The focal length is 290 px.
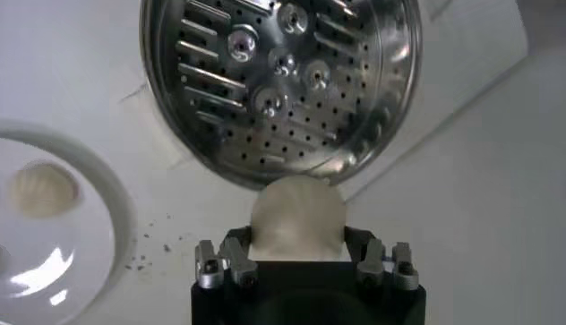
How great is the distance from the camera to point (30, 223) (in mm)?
458

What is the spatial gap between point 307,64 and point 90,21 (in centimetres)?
32.7

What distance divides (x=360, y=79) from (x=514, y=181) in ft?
1.746

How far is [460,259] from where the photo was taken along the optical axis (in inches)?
27.48

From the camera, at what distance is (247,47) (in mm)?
349

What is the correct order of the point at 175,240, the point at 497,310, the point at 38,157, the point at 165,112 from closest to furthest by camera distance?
the point at 165,112, the point at 38,157, the point at 175,240, the point at 497,310

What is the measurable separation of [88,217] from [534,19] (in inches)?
37.59

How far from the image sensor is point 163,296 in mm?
541

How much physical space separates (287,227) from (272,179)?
12.4 centimetres

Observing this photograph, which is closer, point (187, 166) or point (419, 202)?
point (187, 166)

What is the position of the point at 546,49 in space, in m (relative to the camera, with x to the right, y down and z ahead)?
(0.604, -0.258, 0.665)

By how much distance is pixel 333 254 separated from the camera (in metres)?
0.218

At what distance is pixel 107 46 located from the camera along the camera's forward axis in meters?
0.437

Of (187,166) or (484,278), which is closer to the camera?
(187,166)

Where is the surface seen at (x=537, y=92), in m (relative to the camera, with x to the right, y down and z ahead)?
(0.537, -0.147, 0.611)

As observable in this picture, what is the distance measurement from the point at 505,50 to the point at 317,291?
731 mm

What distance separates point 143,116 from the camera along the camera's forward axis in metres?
0.470

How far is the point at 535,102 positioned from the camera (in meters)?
0.618

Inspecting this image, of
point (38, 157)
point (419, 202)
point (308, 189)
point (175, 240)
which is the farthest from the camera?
point (419, 202)

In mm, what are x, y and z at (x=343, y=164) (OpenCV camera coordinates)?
(73, 2, 352)

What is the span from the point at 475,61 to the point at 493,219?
37.0 centimetres

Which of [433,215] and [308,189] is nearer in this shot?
[308,189]

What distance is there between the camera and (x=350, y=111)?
39.4 centimetres
